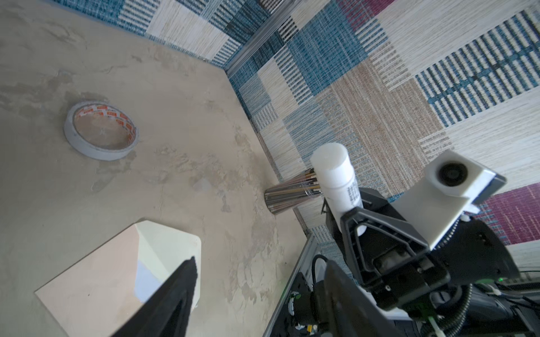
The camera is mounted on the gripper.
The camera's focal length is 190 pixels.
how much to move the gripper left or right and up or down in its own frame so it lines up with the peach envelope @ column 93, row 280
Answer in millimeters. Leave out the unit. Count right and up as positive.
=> -204, -140
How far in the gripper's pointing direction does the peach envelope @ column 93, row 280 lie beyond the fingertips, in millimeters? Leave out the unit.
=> 89
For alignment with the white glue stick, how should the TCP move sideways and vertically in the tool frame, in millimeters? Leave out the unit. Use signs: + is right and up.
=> 51, 25
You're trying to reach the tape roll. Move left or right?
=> left
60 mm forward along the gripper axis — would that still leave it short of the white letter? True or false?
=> true
